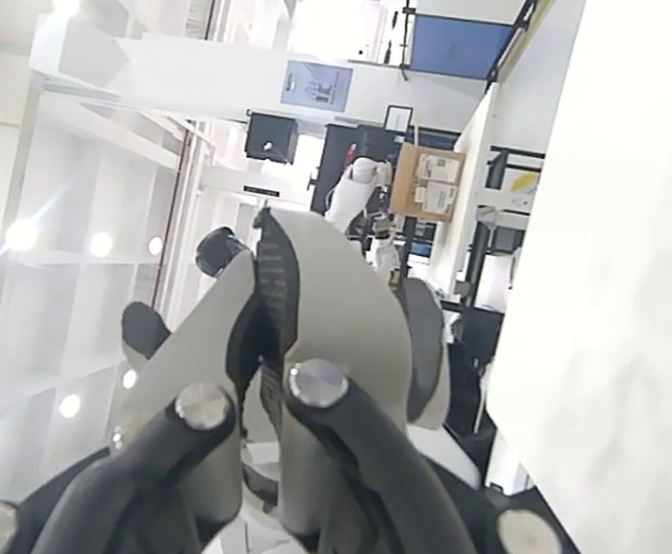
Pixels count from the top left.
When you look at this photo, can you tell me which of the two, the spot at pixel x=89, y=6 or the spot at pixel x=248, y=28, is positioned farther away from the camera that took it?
The spot at pixel x=248, y=28
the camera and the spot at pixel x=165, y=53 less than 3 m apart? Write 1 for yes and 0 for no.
0
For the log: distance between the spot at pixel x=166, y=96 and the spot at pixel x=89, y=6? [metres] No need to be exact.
Approx. 0.8 m
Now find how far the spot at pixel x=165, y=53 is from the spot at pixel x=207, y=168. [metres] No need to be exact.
Approx. 1.5 m
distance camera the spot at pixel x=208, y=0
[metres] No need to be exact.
Approx. 4.6 m
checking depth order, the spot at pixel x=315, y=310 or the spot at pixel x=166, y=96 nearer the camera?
The spot at pixel x=315, y=310
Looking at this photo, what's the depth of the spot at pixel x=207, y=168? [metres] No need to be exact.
Approx. 5.0 m
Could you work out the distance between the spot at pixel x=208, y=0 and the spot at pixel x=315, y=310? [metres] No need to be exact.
Approx. 5.2 m
